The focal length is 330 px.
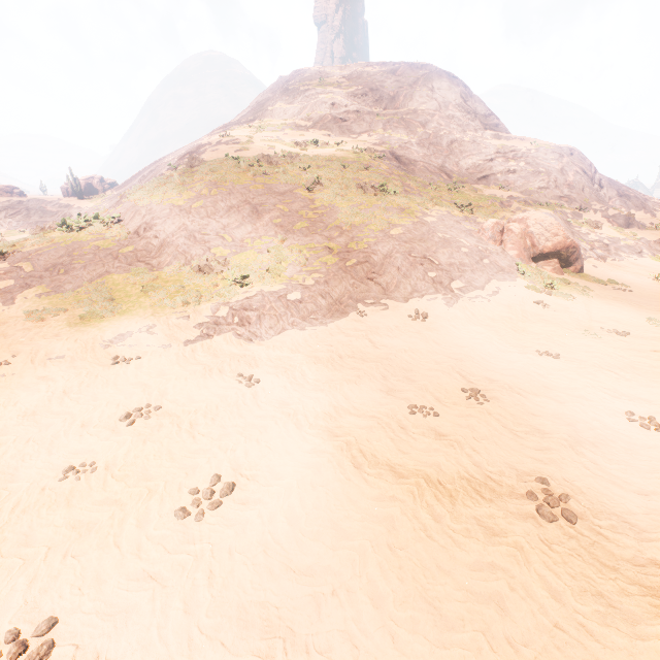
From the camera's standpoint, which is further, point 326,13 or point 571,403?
point 326,13

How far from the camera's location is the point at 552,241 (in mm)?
16266

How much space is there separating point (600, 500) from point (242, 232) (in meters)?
13.3

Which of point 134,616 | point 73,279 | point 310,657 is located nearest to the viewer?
point 310,657

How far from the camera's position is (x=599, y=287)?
51.7 ft

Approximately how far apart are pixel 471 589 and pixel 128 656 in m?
3.55

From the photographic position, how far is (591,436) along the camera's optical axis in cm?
612

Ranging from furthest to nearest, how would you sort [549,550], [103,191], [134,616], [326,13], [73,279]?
[326,13], [103,191], [73,279], [549,550], [134,616]

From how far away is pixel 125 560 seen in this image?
395 cm

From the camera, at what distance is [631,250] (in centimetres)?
2353

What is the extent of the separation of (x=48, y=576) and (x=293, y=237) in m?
12.3

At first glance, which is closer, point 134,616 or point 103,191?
point 134,616

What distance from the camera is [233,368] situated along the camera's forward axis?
8156 millimetres

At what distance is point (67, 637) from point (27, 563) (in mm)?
1214

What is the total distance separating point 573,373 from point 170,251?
44.2 ft

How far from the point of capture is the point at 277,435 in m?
6.05

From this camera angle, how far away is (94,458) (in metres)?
5.43

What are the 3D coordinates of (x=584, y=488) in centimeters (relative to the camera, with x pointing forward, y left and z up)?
(499, -384, -239)

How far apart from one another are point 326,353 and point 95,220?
12.0 metres

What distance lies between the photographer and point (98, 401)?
22.1 feet

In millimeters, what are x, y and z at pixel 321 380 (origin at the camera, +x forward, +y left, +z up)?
(7941, 211, -1204)

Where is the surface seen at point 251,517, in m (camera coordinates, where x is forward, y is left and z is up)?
(4.51, 1.08, -2.56)
